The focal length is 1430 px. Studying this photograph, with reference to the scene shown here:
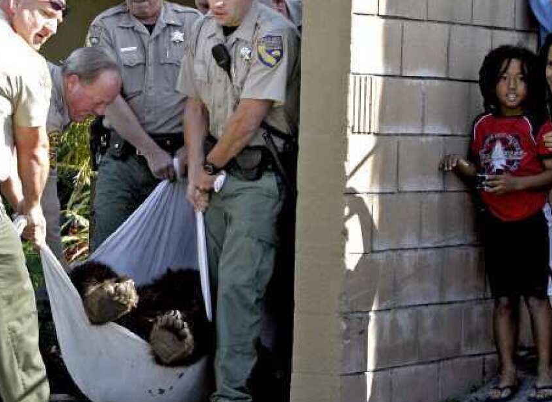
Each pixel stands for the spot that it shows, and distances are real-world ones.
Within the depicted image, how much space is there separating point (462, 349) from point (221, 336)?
112cm

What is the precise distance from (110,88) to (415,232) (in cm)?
149

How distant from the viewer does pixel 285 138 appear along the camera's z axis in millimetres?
6184

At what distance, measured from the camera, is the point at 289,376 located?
6.54m

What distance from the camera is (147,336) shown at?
6.24 metres

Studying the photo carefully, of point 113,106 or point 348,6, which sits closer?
point 348,6

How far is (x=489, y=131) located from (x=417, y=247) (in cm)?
60

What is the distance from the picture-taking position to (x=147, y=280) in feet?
21.6

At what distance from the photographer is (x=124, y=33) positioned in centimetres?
713

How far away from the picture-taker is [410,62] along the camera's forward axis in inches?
238

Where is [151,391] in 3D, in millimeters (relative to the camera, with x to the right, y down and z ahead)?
(-537, 827, 6213)

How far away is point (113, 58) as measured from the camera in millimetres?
7041

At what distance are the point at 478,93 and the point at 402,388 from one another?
1.37 meters

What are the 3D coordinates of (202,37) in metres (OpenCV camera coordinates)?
(-0.33, -0.72, 6.33)

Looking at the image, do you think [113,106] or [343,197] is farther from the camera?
[113,106]

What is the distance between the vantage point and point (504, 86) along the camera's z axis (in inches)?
243

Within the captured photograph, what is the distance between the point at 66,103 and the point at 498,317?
2.16 m

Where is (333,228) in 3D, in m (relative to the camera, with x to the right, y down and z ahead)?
(0.23, 0.11, 5.80)

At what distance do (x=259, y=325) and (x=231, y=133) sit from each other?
833 mm

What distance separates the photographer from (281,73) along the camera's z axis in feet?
19.8
